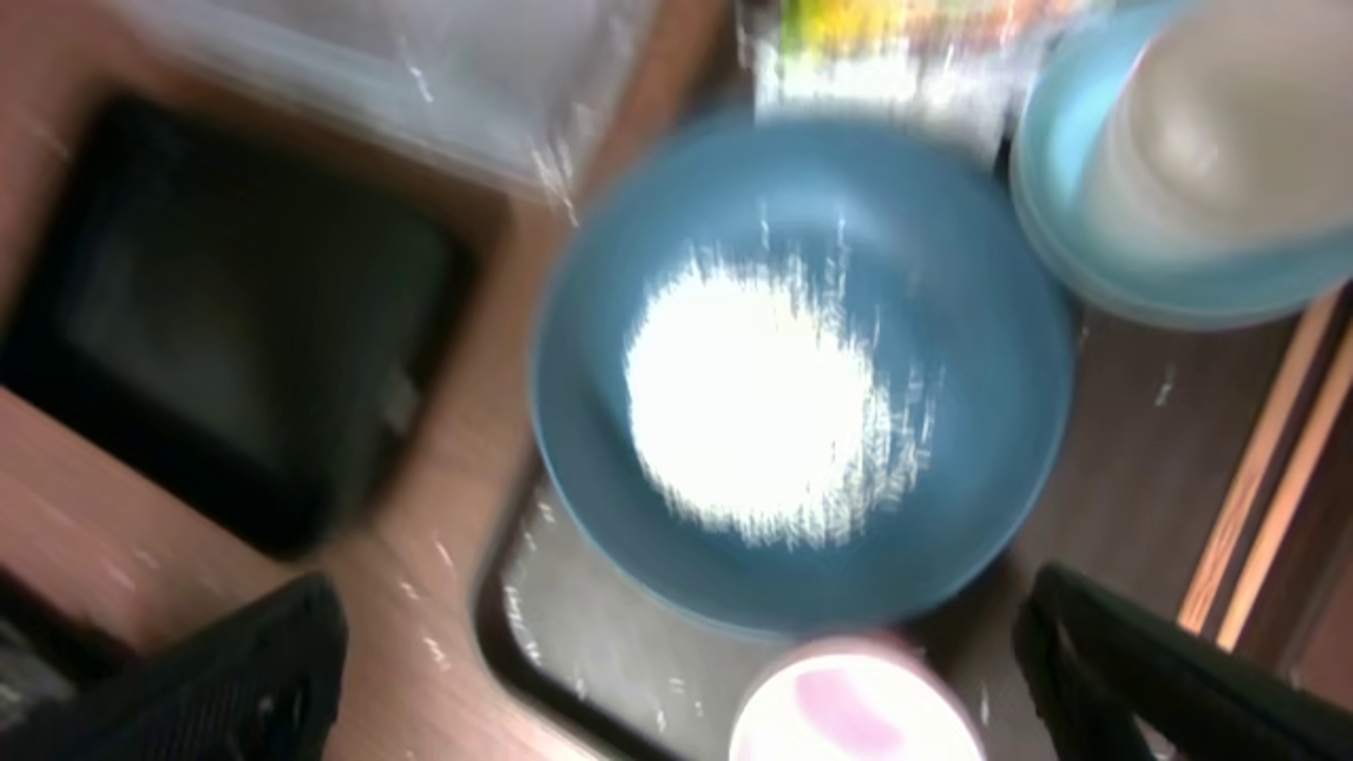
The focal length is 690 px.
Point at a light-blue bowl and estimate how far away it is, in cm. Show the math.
Pixel: (960, 294)
Opposite edges: (531, 373), (1070, 382)
Span in the image = sqrt((1070 - 531)**2 + (382 - 373)**2) = 539 px
Real span ~ 20.1 cm
Depth = focal length * real span / span in the image = 690 * 20.1 / 539 = 25.7 cm
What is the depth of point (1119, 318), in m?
0.273
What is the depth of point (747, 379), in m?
0.305
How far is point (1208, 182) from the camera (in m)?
0.192
